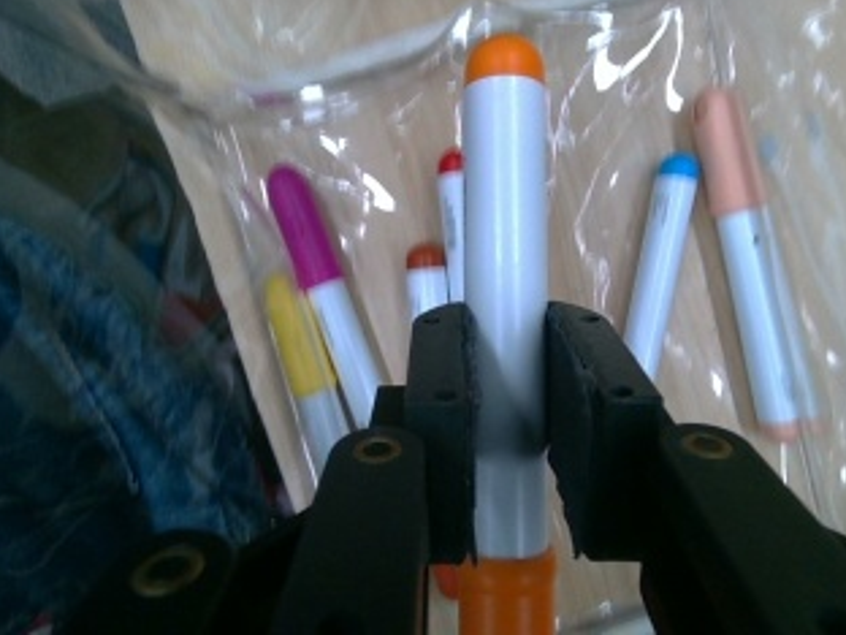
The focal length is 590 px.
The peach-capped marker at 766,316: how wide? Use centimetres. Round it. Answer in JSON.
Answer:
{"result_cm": 2}
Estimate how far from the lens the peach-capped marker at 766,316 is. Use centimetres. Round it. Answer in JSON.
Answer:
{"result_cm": 22}
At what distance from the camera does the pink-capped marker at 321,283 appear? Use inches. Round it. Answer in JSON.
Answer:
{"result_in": 8}
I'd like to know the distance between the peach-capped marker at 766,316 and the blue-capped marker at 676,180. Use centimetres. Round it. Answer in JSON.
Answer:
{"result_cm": 6}
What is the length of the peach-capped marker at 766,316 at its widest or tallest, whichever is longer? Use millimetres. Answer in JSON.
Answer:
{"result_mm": 133}
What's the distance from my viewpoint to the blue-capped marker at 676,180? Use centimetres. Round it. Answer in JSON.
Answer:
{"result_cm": 21}
